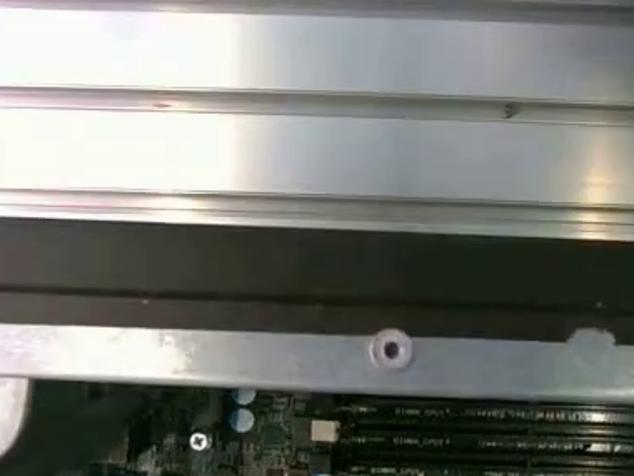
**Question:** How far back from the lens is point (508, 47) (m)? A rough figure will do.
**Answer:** Approx. 0.26 meters

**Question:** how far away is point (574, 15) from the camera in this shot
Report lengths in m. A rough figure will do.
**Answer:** Approx. 0.26 meters

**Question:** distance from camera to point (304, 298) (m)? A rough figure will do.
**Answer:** Approx. 0.08 meters

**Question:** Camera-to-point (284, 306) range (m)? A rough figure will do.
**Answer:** Approx. 0.08 meters

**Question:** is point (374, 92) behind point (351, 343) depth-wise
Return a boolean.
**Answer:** True

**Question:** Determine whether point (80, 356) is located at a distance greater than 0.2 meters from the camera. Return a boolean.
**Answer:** False

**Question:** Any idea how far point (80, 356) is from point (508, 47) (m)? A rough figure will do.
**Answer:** Approx. 0.23 meters

